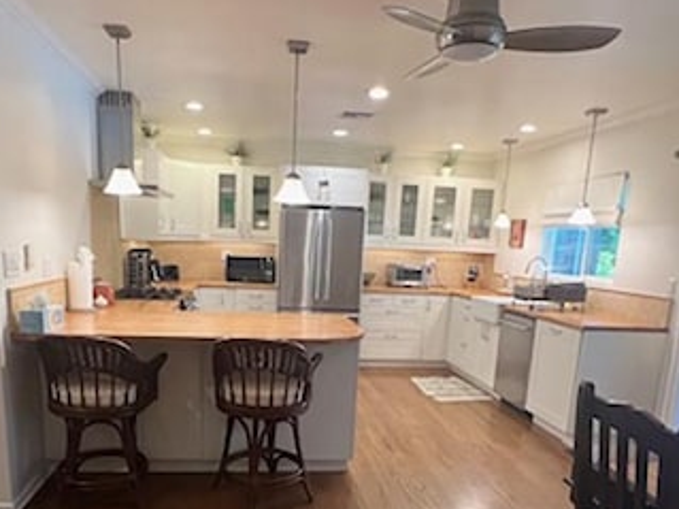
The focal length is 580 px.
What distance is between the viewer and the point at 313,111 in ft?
16.8

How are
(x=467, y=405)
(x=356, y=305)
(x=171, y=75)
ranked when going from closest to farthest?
(x=171, y=75) → (x=467, y=405) → (x=356, y=305)

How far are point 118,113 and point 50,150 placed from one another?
1081 millimetres

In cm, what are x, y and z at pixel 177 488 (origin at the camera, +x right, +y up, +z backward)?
(-92, -132, -303)

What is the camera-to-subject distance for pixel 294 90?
4.37m

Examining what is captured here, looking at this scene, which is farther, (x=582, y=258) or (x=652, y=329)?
(x=582, y=258)

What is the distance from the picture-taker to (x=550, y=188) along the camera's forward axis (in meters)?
5.85

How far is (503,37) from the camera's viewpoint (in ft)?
8.05

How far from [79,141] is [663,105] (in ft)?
13.2

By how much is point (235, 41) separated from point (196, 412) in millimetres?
2051

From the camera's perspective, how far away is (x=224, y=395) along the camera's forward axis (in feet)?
9.39

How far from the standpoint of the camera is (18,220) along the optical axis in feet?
9.57

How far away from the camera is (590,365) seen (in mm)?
4059

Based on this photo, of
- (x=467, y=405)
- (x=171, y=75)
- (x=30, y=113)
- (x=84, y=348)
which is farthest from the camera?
(x=467, y=405)

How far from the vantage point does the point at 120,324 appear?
3.22m

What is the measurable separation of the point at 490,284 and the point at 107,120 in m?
4.51

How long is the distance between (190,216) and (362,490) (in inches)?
149

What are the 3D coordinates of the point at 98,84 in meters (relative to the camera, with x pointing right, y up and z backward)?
(-1.72, 1.16, -4.28)

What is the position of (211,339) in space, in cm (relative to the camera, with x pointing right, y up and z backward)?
(-67, -46, -296)

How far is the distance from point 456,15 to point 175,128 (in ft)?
13.2

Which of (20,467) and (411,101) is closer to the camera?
(20,467)

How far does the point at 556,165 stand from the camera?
19.1 feet
